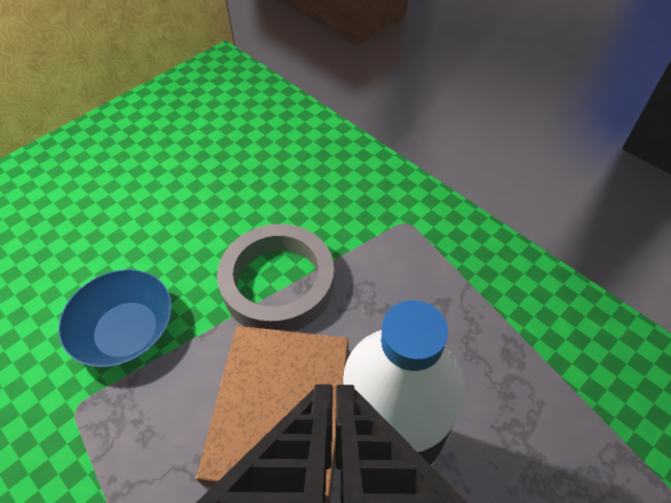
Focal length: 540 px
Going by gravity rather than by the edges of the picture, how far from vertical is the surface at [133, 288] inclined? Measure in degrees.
40 degrees
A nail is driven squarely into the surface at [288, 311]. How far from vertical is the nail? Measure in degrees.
1 degree
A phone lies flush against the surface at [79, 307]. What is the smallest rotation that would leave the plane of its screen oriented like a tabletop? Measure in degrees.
54 degrees
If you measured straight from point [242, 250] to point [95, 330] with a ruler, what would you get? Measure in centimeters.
14.4 centimeters
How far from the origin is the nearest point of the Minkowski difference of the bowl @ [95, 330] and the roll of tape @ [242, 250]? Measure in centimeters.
4.1 centimeters
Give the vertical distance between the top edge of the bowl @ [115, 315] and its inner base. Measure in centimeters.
2.4 centimeters
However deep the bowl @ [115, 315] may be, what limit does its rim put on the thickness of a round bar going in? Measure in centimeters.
9.0 centimeters
